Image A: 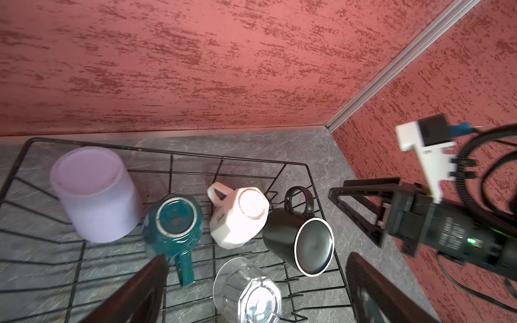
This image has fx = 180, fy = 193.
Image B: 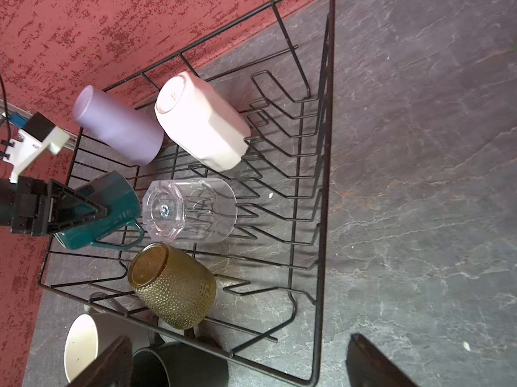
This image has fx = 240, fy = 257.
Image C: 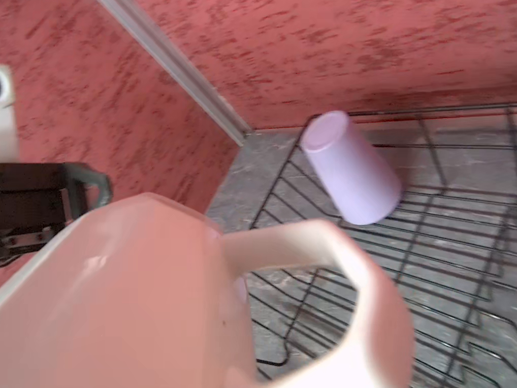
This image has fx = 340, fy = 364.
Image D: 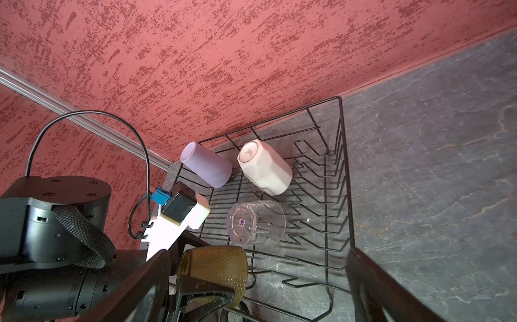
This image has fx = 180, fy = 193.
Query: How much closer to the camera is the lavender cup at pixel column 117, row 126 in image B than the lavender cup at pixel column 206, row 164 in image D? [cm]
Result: 7.4 centimetres
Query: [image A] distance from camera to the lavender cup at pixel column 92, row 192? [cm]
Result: 19.0 centimetres
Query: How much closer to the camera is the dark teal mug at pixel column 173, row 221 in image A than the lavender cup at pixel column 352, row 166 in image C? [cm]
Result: 17.0 centimetres
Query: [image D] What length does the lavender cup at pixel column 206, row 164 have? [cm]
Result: 14.3 centimetres
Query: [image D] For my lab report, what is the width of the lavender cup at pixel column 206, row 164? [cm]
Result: 7.3 centimetres
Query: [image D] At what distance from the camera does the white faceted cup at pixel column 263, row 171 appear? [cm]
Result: 34.5 centimetres
